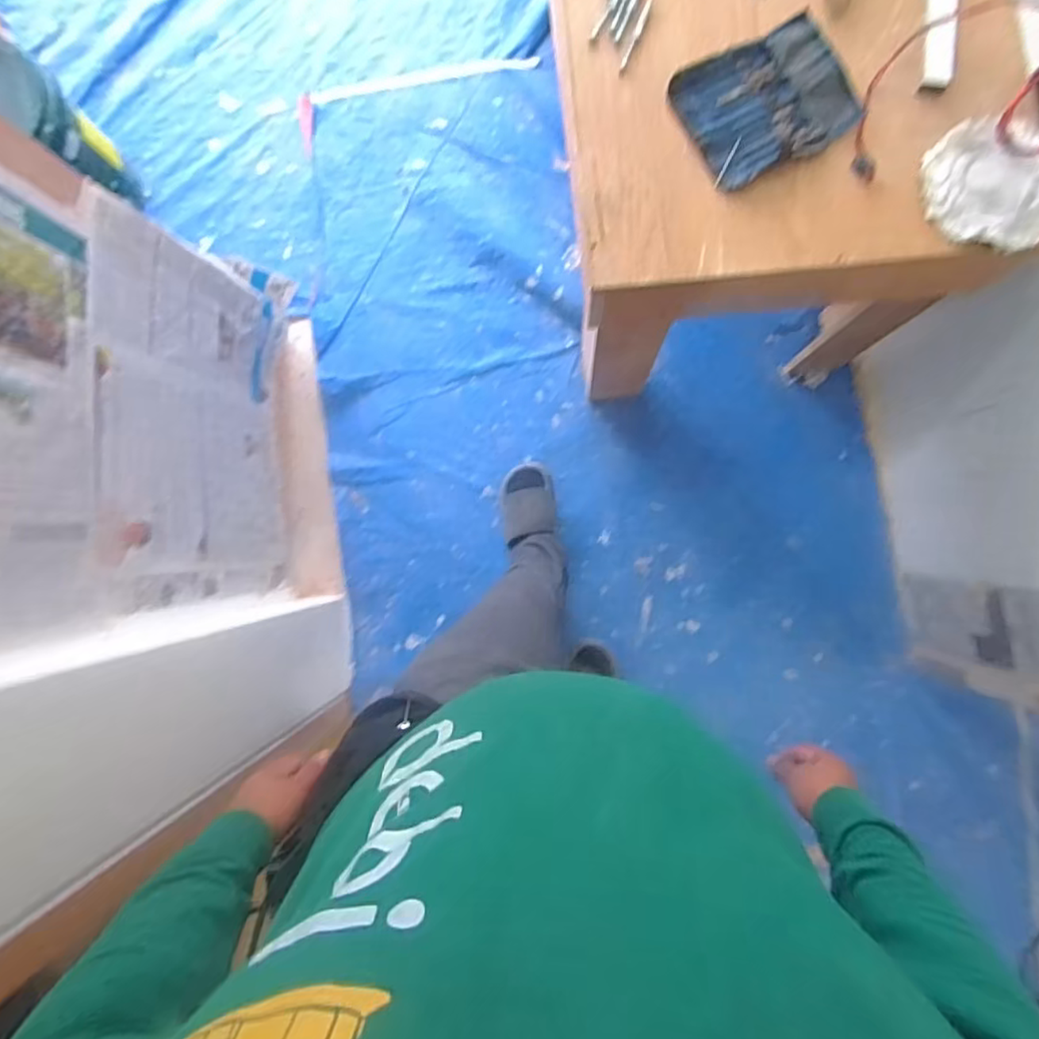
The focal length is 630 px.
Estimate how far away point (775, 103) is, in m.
0.80
